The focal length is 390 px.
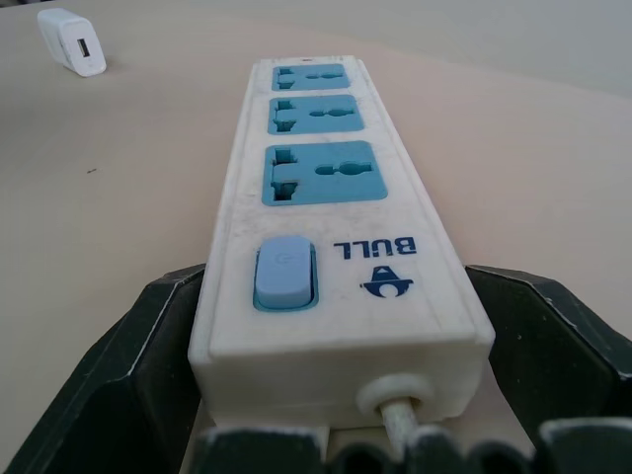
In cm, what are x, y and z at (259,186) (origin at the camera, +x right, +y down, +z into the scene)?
(-1.4, -1.3, 10.2)

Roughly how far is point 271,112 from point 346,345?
96 mm

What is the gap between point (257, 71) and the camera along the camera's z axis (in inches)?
6.82

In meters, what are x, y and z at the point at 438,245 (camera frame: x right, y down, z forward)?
(0.026, 0.002, 0.081)

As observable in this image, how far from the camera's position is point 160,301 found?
7.3cm

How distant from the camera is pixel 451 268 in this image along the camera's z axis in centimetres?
7.6

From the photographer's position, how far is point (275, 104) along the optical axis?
0.14m

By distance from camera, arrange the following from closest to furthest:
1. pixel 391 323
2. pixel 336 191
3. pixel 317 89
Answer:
pixel 391 323, pixel 336 191, pixel 317 89

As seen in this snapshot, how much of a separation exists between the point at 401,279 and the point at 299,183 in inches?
1.59

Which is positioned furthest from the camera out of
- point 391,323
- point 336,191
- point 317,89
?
point 317,89

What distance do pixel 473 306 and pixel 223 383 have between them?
1.82 inches

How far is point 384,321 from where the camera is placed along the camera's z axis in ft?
0.22

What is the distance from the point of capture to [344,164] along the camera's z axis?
108 mm

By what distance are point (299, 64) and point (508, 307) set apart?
14.3 centimetres

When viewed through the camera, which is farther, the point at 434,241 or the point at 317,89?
the point at 317,89

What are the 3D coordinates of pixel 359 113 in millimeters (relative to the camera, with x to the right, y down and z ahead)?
(16, -43, 134)

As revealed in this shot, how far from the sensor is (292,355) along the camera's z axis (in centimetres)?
6.5

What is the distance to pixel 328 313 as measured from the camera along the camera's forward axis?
69 mm

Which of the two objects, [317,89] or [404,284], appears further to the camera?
[317,89]

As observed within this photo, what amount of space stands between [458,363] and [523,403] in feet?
0.07

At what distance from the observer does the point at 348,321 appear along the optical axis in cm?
6.8

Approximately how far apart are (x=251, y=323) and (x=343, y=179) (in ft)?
0.16
